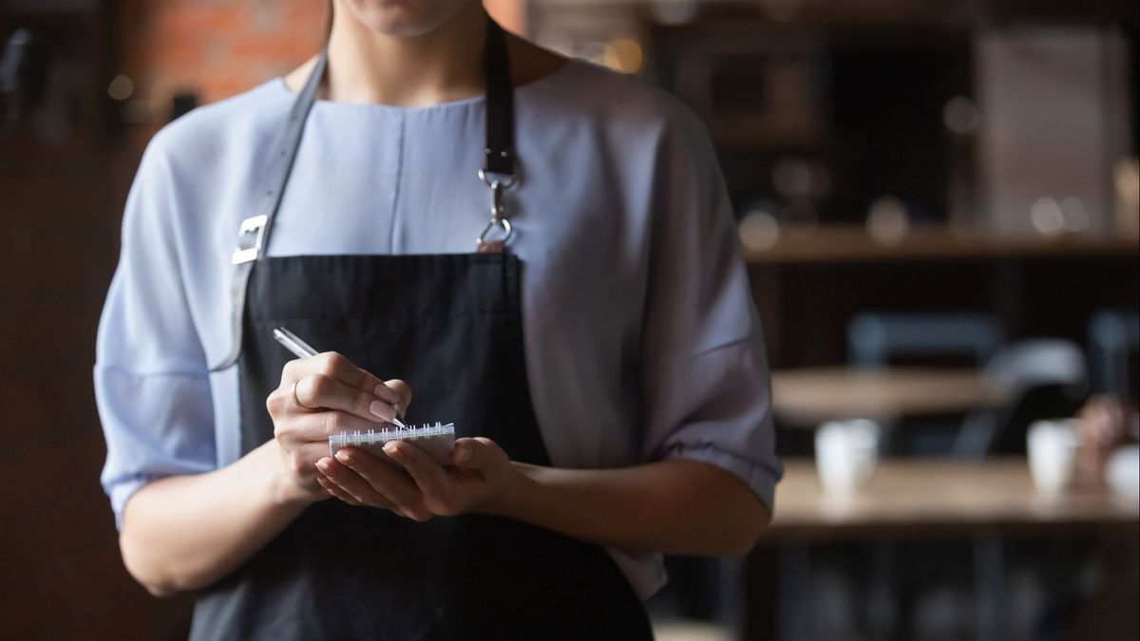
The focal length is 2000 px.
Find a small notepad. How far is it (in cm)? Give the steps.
Location: (409, 434)
Edges: (329, 442), (454, 441)
Span in pixels = √((454 - 329)² + (442 - 441)²) = 125 px
True span ≈ 8.1 cm
Depth = focal length × true span / span in pixels = 2000 × 8.1 / 125 = 129.6 cm
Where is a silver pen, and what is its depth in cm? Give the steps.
Location: (307, 352)
Edges: (274, 328), (407, 428)
Span in pixels = √((407 - 274)² + (428 - 328)²) = 166 px
True span ≈ 11.8 cm
Depth = focal length × true span / span in pixels = 2000 × 11.8 / 166 = 142.2 cm
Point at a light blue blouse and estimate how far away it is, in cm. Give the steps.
Location: (420, 192)
Edges: (123, 254), (745, 283)
Span in pixels = √((745 - 123)² + (283 - 254)²) = 623 px
True span ≈ 46.7 cm
Depth = focal length × true span / span in pixels = 2000 × 46.7 / 623 = 149.9 cm
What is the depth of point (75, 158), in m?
1.670
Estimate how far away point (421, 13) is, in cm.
143.0
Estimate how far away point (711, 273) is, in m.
1.512
